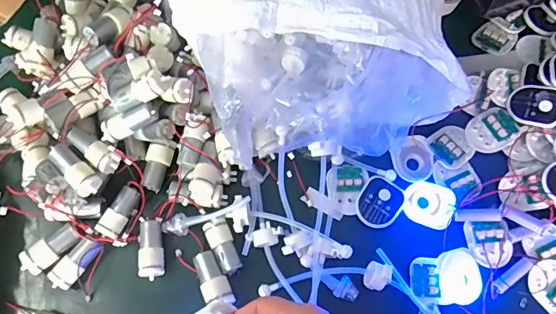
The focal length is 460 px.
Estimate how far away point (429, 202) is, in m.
0.524
